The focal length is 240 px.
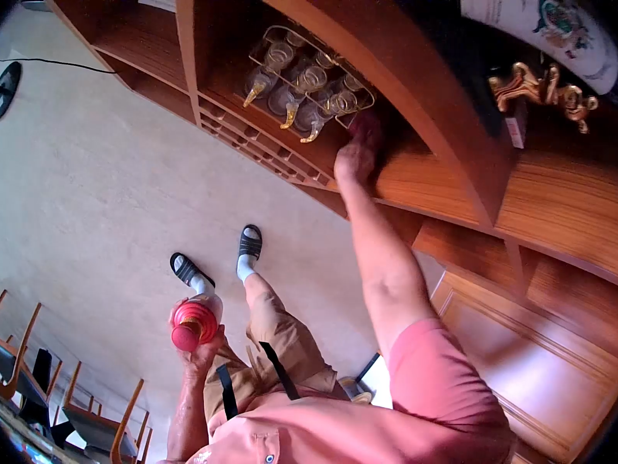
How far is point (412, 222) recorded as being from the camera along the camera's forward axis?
2.729 ft

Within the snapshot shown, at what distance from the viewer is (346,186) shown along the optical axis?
445 millimetres

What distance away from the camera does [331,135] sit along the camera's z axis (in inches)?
19.67

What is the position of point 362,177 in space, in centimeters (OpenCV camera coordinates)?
(11.3, -11.5, 48.2)

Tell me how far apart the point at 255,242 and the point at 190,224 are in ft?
1.05

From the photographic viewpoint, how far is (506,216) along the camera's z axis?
0.24 metres

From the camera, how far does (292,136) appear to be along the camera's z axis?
1.494ft

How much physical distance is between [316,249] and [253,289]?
525mm

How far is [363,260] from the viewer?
34.9 centimetres

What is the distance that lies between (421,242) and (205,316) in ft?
2.31

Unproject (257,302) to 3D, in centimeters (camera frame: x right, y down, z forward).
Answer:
(-16.6, 22.8, 73.2)

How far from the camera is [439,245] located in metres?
0.69

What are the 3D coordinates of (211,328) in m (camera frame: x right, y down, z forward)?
(-0.166, 0.167, 0.357)

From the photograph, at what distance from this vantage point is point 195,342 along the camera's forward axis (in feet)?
0.94

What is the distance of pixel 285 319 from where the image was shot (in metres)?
0.66
